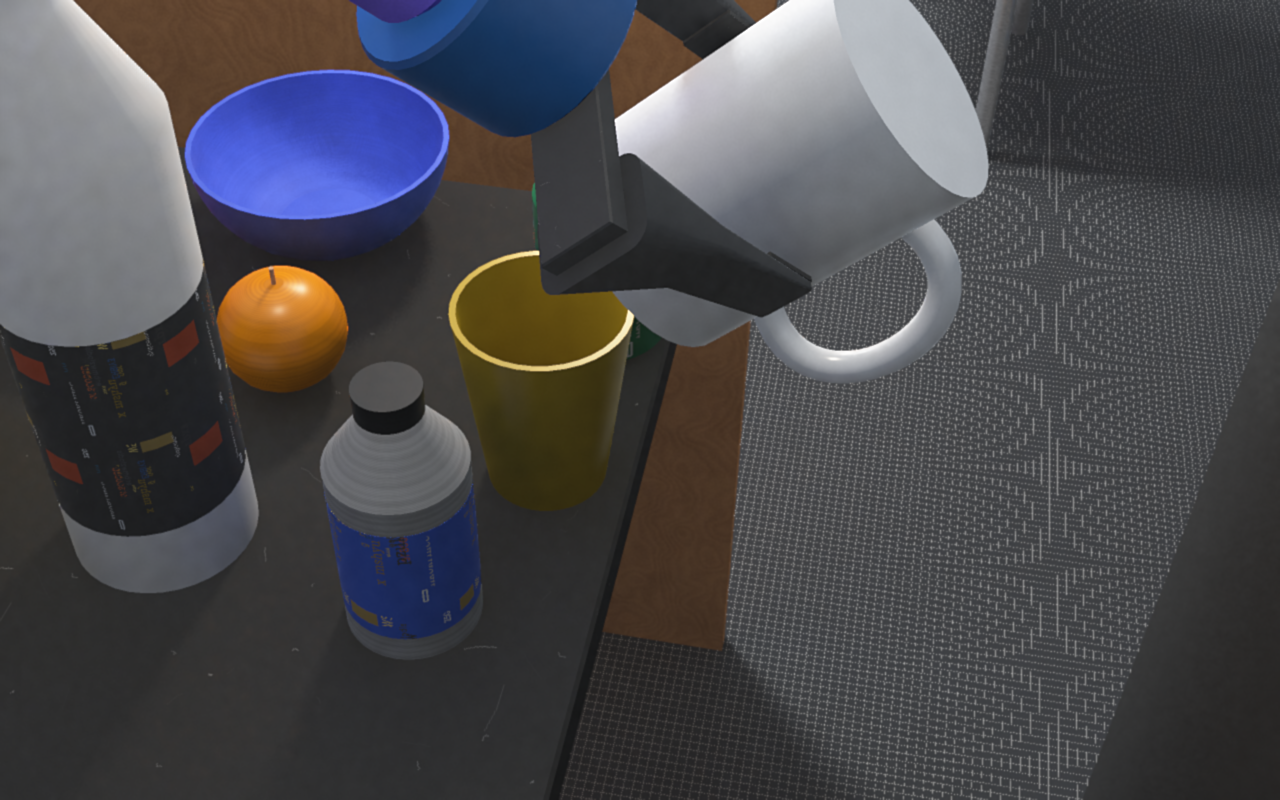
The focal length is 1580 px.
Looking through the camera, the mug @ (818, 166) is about 16.2 inches away.
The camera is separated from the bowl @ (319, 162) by 38.3 inches.
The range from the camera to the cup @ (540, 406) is 28.3 inches.
